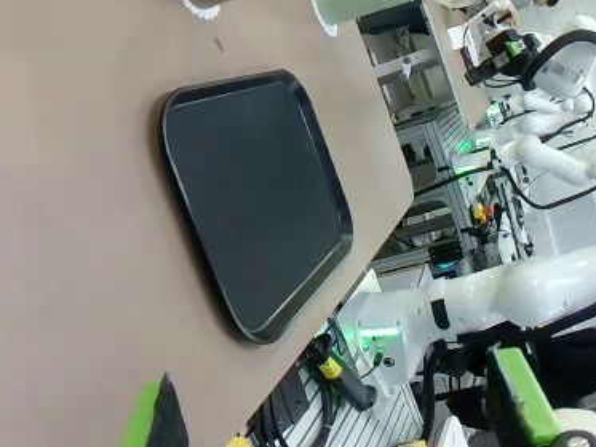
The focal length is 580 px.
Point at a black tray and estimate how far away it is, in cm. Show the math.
Location: (258, 187)
Endpoints: (220, 82), (300, 308)
Apparent size = √((300 - 220)² + (308 - 82)²) = 240 px
Physical size ≈ 26.4 cm
Distance = focal length × physical size / apparent size = 580 × 26.4 / 240 = 63.8 cm
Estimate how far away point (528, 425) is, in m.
0.108
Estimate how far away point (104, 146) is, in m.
0.438
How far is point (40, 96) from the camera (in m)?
0.386
